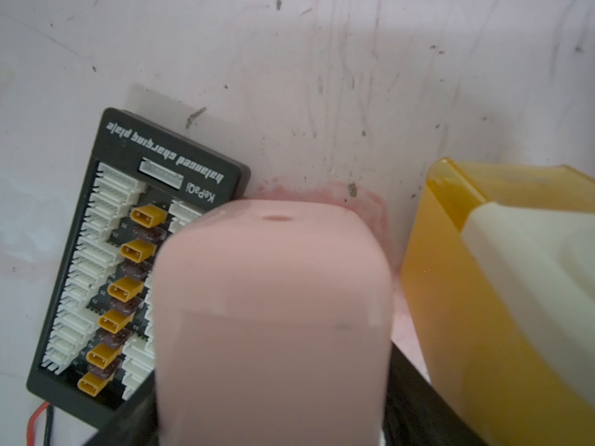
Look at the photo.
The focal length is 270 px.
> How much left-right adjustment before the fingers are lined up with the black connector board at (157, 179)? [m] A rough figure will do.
Maybe 0.06 metres left.
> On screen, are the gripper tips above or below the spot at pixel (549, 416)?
In the photo, the gripper tips are above the spot at pixel (549, 416).
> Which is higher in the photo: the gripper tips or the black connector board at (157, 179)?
In the photo, the black connector board at (157, 179) appears higher than the gripper tips.
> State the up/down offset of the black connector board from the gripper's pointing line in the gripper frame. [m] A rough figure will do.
Offset is 0.04 metres up.
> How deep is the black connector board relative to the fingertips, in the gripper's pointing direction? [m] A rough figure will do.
Approx. 0.05 metres.
